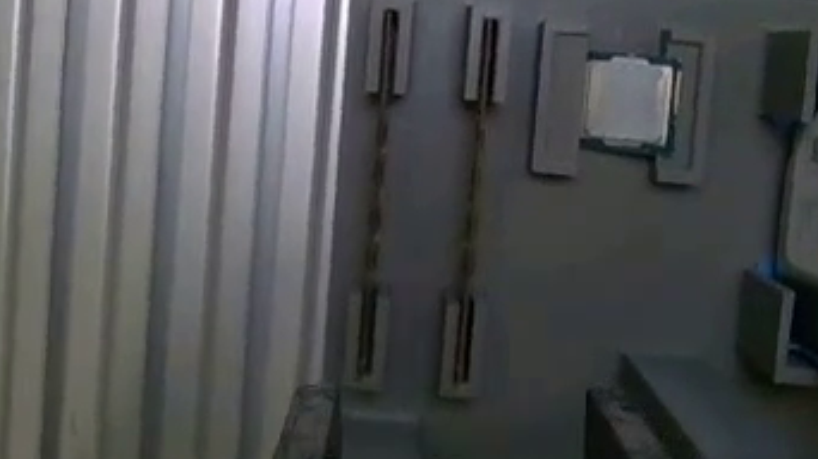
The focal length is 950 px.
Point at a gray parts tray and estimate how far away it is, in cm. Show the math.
Pixel: (498, 278)
Endpoints: (336, 214), (773, 243)
Span in the image = sqrt((773 - 336)^2 + (243 - 214)^2) = 438 px
Real span ≈ 17.0 cm
Depth = focal length * real span / span in the image = 950 * 17.0 / 438 = 36.9 cm
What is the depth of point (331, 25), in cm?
36.4
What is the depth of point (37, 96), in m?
0.364
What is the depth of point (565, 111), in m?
0.356
